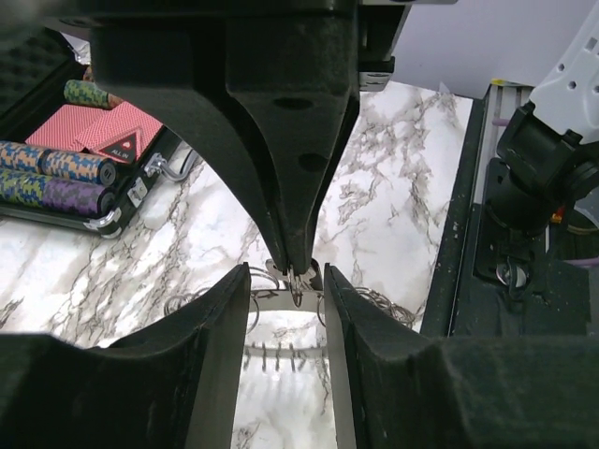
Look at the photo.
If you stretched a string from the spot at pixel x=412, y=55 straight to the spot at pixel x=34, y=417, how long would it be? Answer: About 709mm
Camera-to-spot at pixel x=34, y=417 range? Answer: About 35mm
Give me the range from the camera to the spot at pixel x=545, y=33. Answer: About 537mm
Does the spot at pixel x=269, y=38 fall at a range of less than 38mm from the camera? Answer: Nope
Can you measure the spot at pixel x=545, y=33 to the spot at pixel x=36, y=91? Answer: About 747mm
